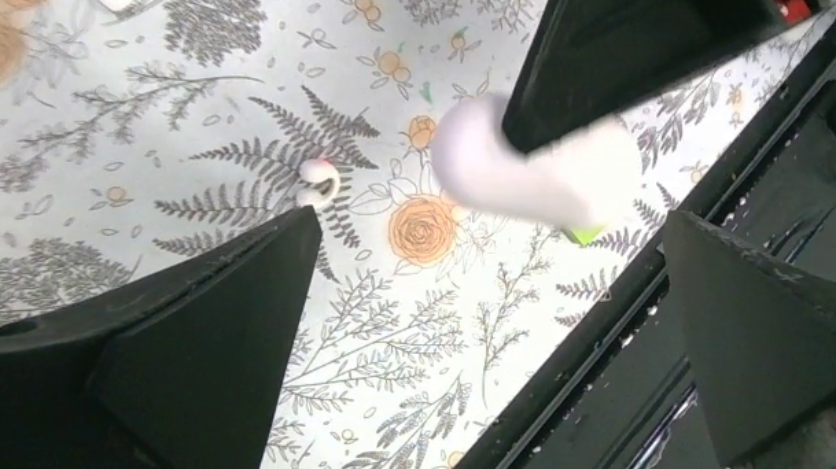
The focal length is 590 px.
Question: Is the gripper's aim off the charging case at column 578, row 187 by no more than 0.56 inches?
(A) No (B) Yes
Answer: (A) No

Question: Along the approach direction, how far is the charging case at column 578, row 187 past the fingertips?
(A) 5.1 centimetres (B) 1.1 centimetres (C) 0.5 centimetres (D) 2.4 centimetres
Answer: (D) 2.4 centimetres

